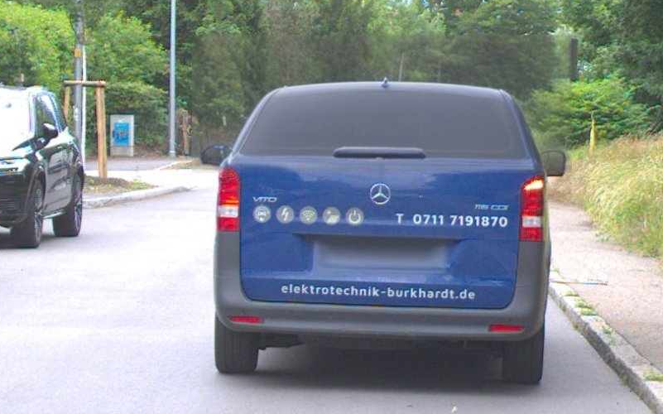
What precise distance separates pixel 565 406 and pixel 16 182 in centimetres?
1554

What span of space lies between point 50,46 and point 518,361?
169 feet

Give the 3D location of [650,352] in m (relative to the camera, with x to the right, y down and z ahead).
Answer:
(1.99, 0.90, 17.63)

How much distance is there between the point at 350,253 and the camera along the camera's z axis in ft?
48.0

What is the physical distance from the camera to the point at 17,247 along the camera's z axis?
30131 millimetres

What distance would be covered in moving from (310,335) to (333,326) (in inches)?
7.0

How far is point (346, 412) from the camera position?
47.7 feet

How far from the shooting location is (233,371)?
51.2 feet

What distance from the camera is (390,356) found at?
14903 millimetres

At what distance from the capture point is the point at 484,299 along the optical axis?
1480cm

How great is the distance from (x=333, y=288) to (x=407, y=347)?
491mm

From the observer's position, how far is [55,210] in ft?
99.0

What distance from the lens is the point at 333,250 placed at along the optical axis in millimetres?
14863

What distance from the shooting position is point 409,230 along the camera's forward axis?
14.8 metres

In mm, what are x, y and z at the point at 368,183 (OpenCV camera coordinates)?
(194, -124, 14774)

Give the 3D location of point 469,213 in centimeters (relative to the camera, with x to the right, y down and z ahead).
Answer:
(72, 3, 1481)
